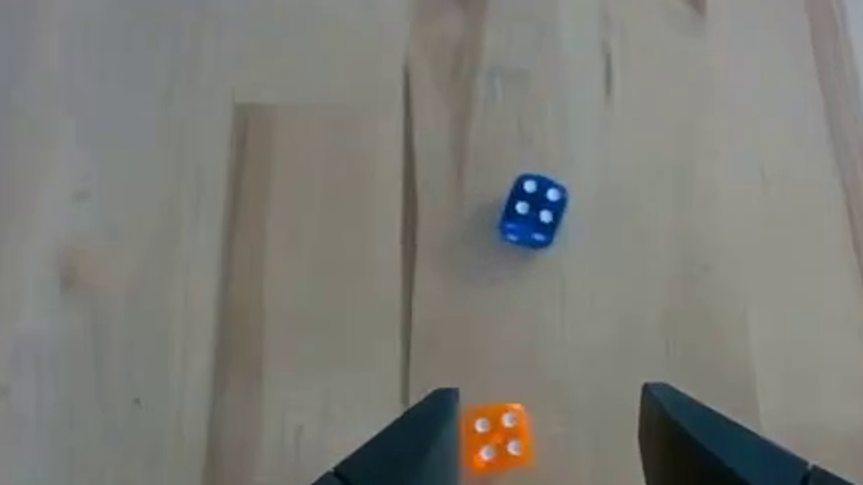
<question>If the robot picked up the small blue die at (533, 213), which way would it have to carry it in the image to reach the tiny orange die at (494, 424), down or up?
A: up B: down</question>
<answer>B: down</answer>
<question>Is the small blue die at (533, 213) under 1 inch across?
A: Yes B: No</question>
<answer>A: Yes</answer>
